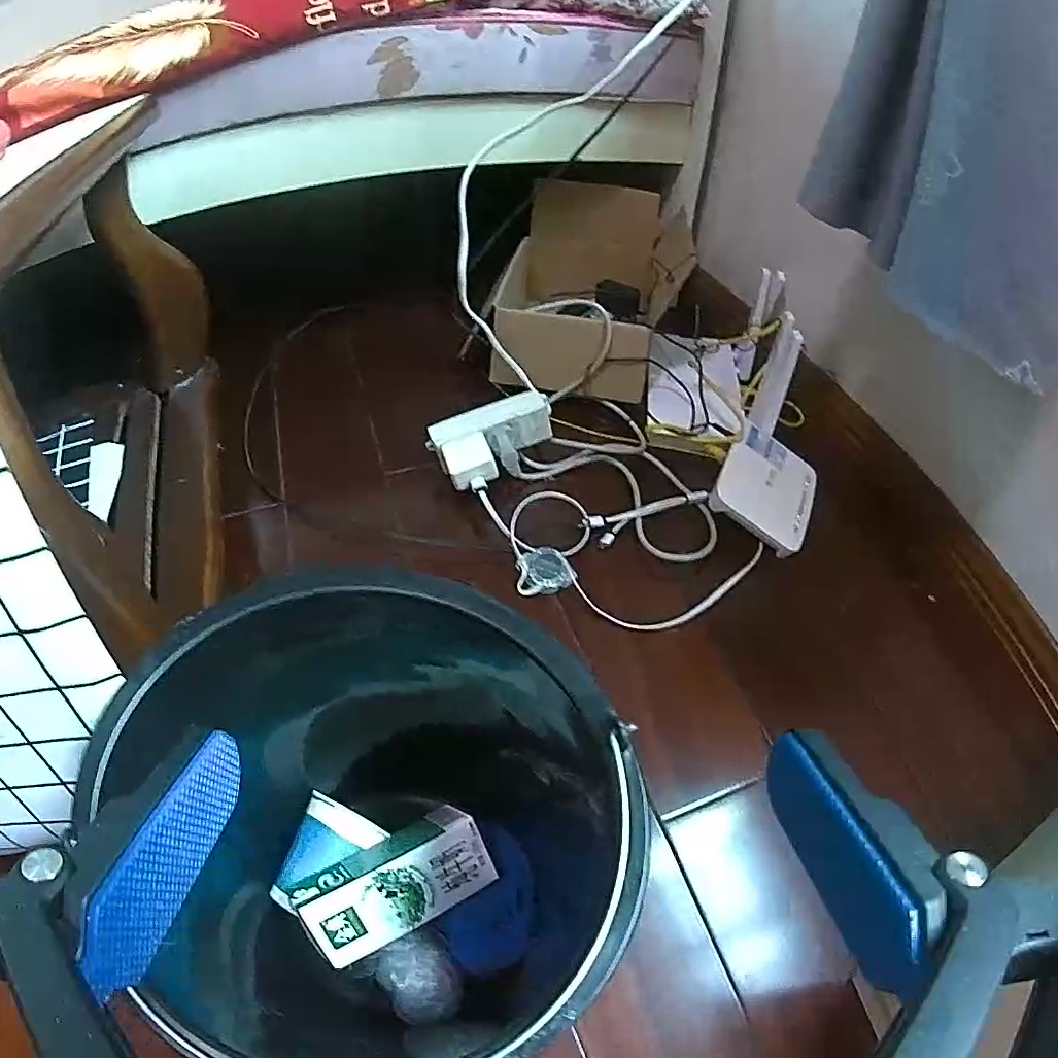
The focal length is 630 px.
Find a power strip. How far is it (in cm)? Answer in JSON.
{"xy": [488, 435], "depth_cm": 67.0}
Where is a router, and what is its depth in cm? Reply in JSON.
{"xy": [768, 485], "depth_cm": 64.4}
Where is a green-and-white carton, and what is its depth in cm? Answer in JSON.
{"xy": [397, 882], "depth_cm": 35.1}
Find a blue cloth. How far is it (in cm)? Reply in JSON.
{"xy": [495, 910], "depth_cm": 37.6}
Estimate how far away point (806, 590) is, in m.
0.60
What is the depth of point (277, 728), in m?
0.35
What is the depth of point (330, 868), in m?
0.36
